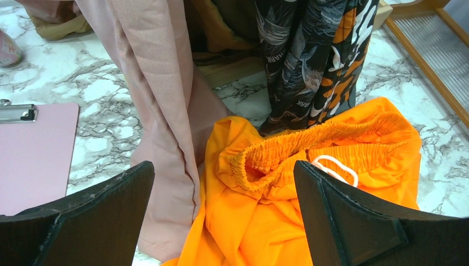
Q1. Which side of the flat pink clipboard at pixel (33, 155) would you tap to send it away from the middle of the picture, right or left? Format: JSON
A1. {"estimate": "right"}

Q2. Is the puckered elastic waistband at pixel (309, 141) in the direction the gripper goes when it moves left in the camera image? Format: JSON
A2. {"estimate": "no"}

